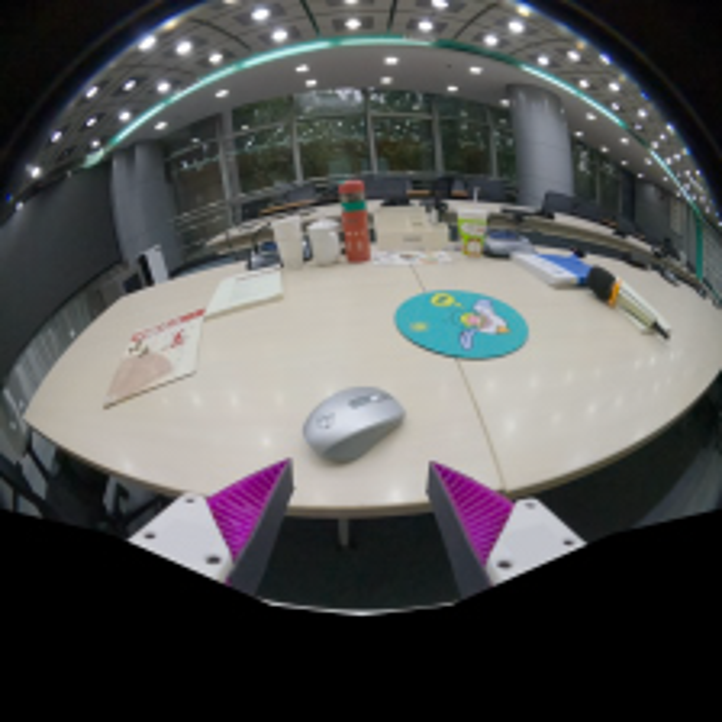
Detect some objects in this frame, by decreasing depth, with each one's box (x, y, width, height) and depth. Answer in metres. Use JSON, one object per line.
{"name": "beige storage box", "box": [371, 206, 77, 45], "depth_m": 0.792}
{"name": "white cup", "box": [309, 219, 33, 45], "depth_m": 0.670}
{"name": "white cup", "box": [271, 216, 32, 55], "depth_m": 0.661}
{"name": "red bottle", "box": [338, 180, 33, 81], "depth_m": 0.633}
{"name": "white notebook", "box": [206, 268, 78, 51], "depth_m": 0.607}
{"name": "red and white booklet", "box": [103, 309, 100, 97], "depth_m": 0.440}
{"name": "round teal mouse pad", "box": [396, 290, 133, 68], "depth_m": 0.419}
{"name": "silver computer mouse", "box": [303, 387, 103, 77], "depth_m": 0.242}

